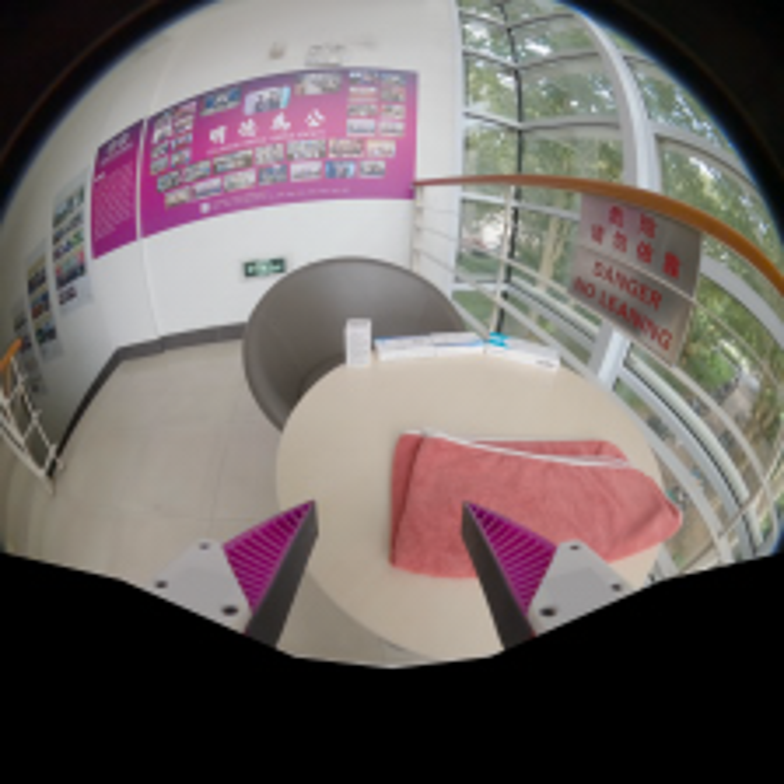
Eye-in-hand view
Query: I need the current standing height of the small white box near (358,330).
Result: 7.4 centimetres.
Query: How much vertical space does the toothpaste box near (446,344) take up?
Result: 2.0 centimetres.
